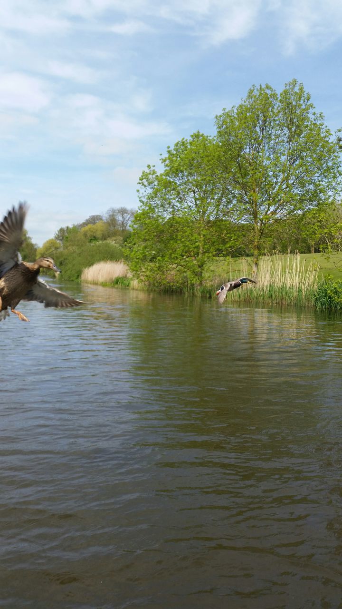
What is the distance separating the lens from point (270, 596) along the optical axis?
3266mm

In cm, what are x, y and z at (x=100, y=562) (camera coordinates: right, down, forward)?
(-50, 181, 357)

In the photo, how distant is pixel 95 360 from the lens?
36.6 ft

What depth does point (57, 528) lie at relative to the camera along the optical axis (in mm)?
4004

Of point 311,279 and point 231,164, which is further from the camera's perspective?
point 231,164

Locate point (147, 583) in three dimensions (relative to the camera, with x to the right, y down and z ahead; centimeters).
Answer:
(-16, 185, 337)

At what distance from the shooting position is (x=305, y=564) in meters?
3.60

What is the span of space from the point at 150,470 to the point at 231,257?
35.1 meters

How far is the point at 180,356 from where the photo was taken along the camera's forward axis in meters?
11.9

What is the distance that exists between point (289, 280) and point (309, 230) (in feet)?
29.2

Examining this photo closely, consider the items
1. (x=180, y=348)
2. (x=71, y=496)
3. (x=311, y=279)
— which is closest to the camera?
(x=71, y=496)

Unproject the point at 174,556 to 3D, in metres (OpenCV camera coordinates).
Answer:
(0.02, 1.82, 3.67)

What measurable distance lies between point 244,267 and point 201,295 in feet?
19.9

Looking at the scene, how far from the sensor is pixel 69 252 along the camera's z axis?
6391cm

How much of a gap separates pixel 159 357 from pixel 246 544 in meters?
8.04

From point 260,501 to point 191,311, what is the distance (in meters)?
19.0

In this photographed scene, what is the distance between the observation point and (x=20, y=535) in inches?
153

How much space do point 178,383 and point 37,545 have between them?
5593mm

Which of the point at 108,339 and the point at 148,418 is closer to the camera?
the point at 148,418

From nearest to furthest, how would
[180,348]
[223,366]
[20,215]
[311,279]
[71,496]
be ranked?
[71,496] < [20,215] < [223,366] < [180,348] < [311,279]

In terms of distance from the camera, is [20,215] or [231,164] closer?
[20,215]

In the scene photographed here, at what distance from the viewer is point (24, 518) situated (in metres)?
4.14

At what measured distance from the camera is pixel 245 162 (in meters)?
34.9
